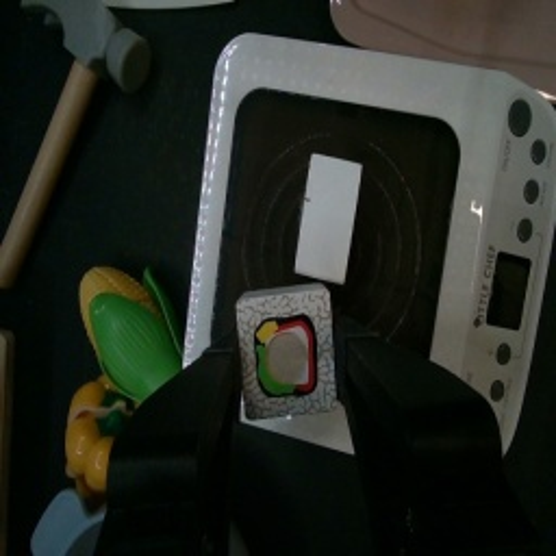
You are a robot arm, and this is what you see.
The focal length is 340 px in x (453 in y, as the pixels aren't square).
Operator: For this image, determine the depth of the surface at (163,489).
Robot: Approx. 7 centimetres
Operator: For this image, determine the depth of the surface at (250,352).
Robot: Approx. 12 centimetres
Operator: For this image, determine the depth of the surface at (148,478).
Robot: Approx. 7 centimetres
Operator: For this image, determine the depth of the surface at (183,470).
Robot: Approx. 7 centimetres
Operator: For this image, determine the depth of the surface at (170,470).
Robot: Approx. 7 centimetres
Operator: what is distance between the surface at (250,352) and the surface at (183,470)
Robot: Approx. 6 centimetres
